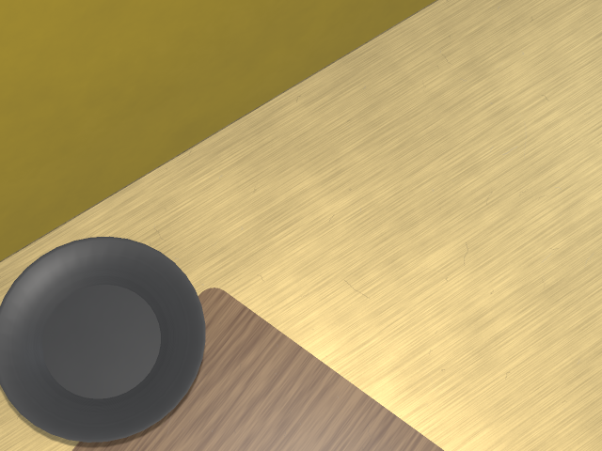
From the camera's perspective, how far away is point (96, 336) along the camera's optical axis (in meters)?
0.90

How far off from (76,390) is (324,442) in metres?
0.19

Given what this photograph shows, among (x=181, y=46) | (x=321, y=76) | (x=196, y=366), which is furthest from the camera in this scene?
(x=181, y=46)

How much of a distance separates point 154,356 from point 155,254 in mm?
79

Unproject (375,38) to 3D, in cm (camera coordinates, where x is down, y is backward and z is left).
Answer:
(-15.8, -99.5, -6.3)

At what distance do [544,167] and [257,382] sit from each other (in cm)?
29.1

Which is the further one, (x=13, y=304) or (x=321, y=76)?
(x=321, y=76)

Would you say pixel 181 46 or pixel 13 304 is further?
pixel 181 46

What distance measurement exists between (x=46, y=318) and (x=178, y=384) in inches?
4.59

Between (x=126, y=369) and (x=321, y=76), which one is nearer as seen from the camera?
(x=126, y=369)

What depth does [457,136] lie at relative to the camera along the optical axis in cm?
96.3

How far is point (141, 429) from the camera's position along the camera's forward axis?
85.7 centimetres

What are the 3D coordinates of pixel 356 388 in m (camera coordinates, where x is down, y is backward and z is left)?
(0.123, -0.887, -0.042)

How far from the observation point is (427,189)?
94.6 centimetres

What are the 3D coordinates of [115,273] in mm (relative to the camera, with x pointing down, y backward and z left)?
(37, -909, 143)

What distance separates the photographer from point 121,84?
4.059 ft

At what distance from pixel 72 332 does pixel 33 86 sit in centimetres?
33.6

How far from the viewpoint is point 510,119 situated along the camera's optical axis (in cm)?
96.9

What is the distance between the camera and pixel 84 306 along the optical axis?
904 mm

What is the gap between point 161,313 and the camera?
35.44 inches

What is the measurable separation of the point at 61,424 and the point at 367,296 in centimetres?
24.9

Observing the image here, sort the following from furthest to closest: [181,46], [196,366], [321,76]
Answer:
1. [181,46]
2. [321,76]
3. [196,366]

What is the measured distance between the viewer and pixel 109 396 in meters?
0.88
